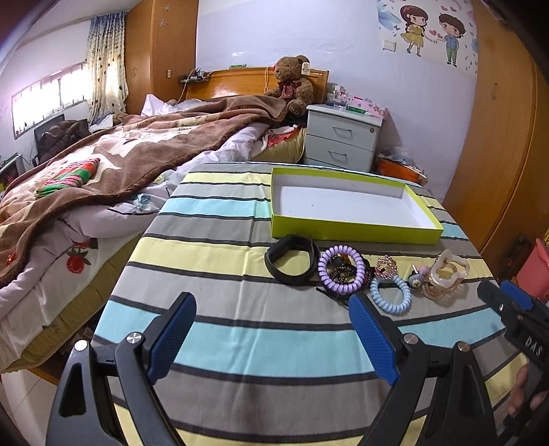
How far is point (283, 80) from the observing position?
105.3 cm

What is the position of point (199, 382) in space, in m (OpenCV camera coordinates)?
(-0.057, 0.116, 0.131)

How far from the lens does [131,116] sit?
4.543 feet

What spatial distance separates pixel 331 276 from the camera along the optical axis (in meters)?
0.220

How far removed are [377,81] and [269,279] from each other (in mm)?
1530

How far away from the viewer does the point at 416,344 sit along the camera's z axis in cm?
6.2

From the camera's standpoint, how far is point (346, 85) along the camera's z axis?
1.138 meters

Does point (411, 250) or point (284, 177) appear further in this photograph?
point (284, 177)

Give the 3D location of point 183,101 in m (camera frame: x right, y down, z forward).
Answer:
(-0.828, -1.268, 1.572)

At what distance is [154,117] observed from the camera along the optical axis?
116.6 centimetres

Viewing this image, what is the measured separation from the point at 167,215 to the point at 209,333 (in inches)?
7.90

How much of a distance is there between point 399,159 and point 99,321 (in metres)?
1.542

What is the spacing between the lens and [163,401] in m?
0.112

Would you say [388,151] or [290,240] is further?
[388,151]

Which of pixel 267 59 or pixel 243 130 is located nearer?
pixel 243 130

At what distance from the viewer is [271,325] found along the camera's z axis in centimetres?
17.9

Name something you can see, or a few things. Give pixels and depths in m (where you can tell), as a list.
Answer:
- brown blanket [120, 161]: 0.629 m
- purple coil hair tie [341, 269]
- striped table [240, 343]: 0.164 m
- pink crown clip [385, 268]: 0.218 m
- lime-green box [353, 231]: 0.257 m
- black band [290, 264]

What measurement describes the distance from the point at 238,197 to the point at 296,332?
0.234m
